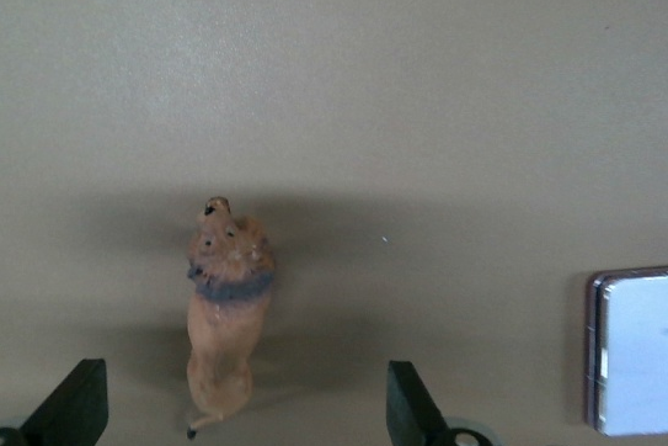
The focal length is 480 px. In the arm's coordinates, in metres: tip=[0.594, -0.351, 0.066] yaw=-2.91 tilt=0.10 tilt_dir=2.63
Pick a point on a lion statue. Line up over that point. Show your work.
Lion statue: at (230, 316)
Spot straight below the gripper: (247, 337)
Gap right in the image ~ -0.005 m
Gap up in the image ~ 0.013 m
Image right, in the arm's axes = (cos(yaw), sin(yaw)) = (cos(-2.91), sin(-2.91)) = (-0.973, -0.230)
Image up, in the arm's axes = (-sin(yaw), cos(yaw)) = (0.230, -0.973)
Move = gap right * image right + gap up * image up = -0.005 * (-0.973, -0.230) + 0.013 * (0.230, -0.973) = (0.008, -0.011) m
Target = tip + move = (0.594, -0.351) + (0.008, -0.011) = (0.602, -0.362) m
Distance to move = sqrt(0.008**2 + (-0.011)**2) = 0.014 m
Lined up to begin with (within 0.02 m)? 0.014 < 0.02, so yes
